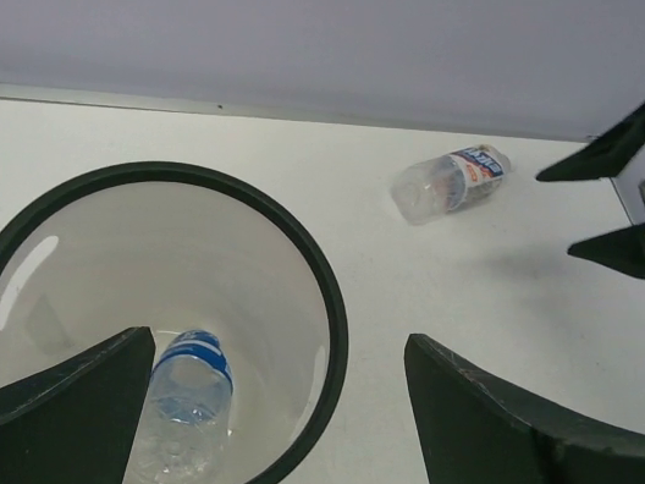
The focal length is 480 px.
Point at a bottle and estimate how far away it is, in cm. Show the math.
Location: (446, 182)
Edges: (396, 203), (506, 158)
Apparent size = sqrt((506 - 396)^2 + (203 - 158)^2) = 119 px
Actual size: about 16.3 cm
Depth = focal length * actual size / apparent size = 480 * 16.3 / 119 = 65.7 cm
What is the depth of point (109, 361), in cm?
11.7
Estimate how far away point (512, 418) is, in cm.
8.1
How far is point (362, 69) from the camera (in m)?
0.638
